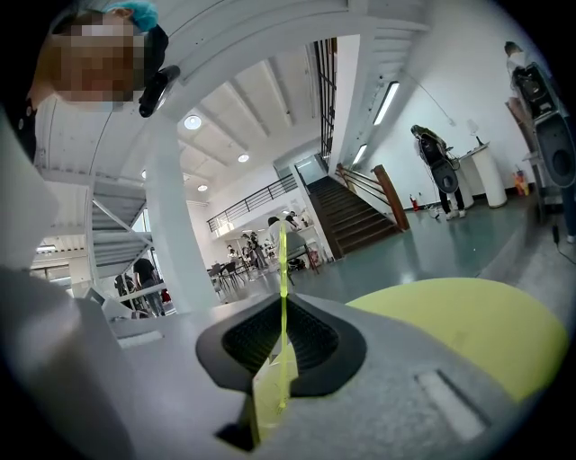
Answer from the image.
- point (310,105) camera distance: 5.096 meters
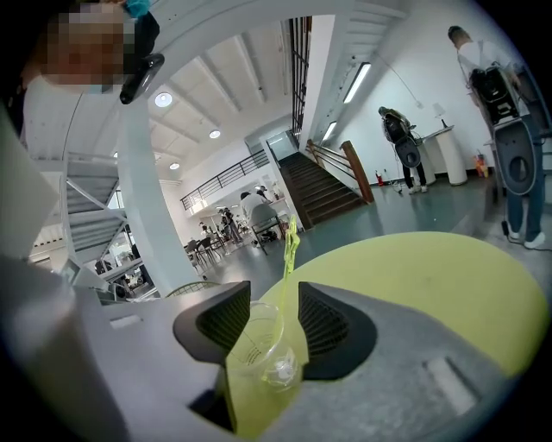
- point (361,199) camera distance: 2.265 meters
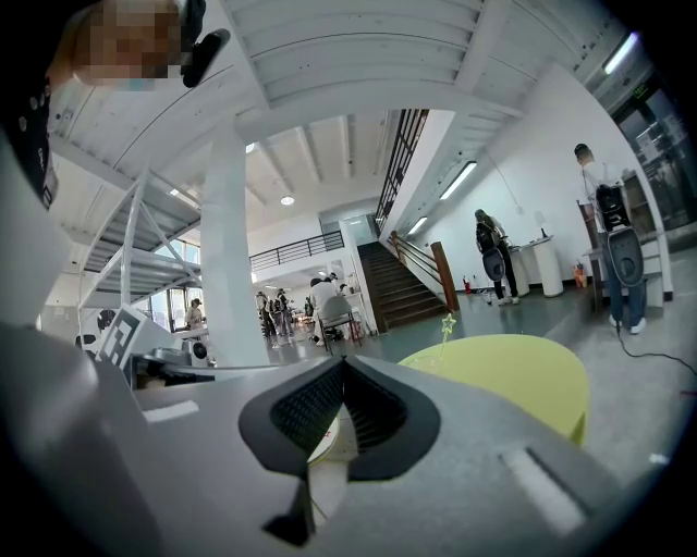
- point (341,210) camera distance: 7.129 meters
